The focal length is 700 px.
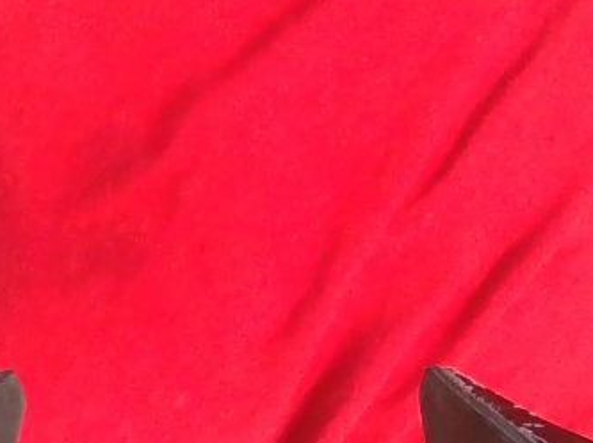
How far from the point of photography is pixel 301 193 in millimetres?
226

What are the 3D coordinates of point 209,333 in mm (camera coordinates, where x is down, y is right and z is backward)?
(35, -27, -214)

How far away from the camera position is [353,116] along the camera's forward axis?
0.235m

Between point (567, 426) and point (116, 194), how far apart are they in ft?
0.849

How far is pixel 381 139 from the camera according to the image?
0.243 meters

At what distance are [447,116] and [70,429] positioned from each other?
0.564 ft

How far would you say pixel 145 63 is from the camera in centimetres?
19.2

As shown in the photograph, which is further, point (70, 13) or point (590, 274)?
point (590, 274)

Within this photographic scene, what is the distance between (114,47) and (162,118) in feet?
0.075

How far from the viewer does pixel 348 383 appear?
9.72 inches

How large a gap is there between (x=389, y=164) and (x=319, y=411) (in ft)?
0.297

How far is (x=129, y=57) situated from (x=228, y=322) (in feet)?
0.280

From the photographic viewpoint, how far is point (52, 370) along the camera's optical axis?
0.617 ft

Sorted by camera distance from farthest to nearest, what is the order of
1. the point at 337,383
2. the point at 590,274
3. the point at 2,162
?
the point at 590,274
the point at 337,383
the point at 2,162

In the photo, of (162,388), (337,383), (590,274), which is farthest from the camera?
(590,274)

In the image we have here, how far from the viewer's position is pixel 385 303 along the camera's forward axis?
0.255 metres

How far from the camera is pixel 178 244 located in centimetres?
20.4

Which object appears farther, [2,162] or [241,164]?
[241,164]

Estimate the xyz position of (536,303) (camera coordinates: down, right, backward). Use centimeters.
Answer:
(3.7, 10.6, -31.3)

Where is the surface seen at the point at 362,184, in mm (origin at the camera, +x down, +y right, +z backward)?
(-13, 22, -240)

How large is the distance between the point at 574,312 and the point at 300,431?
0.523 ft

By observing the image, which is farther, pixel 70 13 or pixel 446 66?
pixel 446 66

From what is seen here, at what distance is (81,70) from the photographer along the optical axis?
182mm
